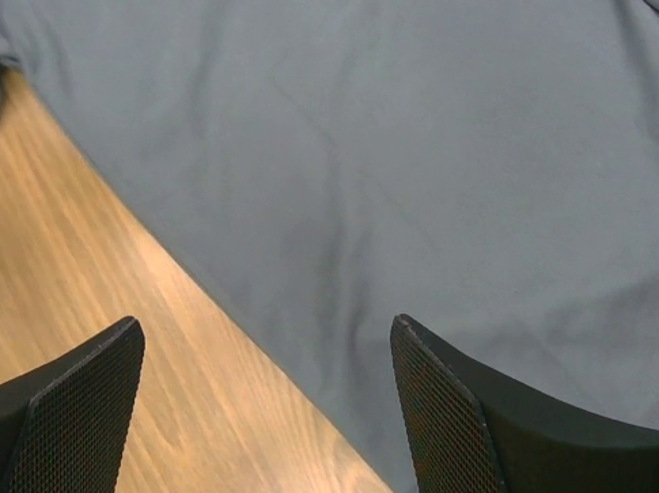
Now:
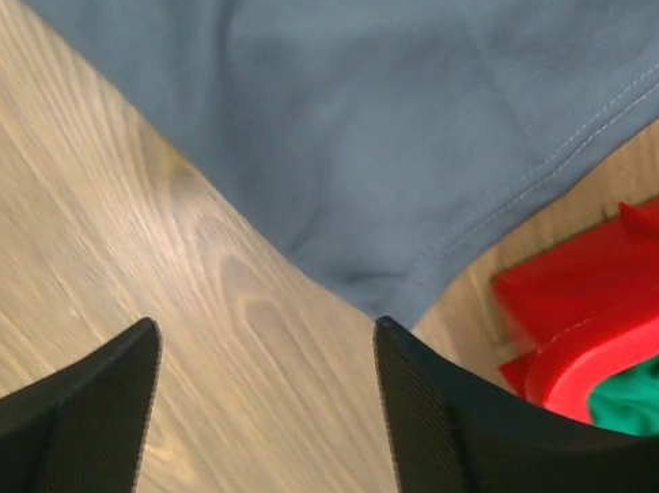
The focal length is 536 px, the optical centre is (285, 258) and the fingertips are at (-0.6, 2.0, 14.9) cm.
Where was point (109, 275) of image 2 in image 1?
out of view
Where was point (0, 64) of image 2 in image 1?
[228, 371]
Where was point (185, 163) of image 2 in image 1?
[336, 431]
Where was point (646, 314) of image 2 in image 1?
out of view
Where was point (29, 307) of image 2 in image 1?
out of view
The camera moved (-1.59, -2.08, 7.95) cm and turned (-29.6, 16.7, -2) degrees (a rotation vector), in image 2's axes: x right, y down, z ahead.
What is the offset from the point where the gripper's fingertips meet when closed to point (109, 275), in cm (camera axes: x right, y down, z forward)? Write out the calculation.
Match in image 1: out of view, so can't triangulate
Depth by eye: about 21.3 cm
Right of the camera = (x - centre x) * depth / focal length = (109 - 285) * 21.3 / 536 = -7.0 cm
Down from the camera = (y - centre y) * depth / focal length = (275 - 258) * 21.3 / 536 = 0.7 cm
Offset = (right, down, depth) - fingertips = (-7.0, 0.7, 21.3) - (-0.6, 2.0, 14.9) = (-6.4, -1.3, 6.4) cm
Between the fingers? no
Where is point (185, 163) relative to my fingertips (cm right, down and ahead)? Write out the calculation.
Match in image 1: (336, 431)
Lens distortion: too large to triangulate
Depth by eye: about 19.7 cm
Right of the camera = (x - centre x) * depth / focal length = (185 - 285) * 19.7 / 536 = -3.7 cm
Down from the camera = (y - centre y) * depth / focal length = (163 - 258) * 19.7 / 536 = -3.5 cm
Offset = (right, down, depth) - fingertips = (-3.7, -3.5, 19.7) - (-0.6, 2.0, 14.9) = (-3.1, -5.5, 4.8) cm
Between the fingers? no
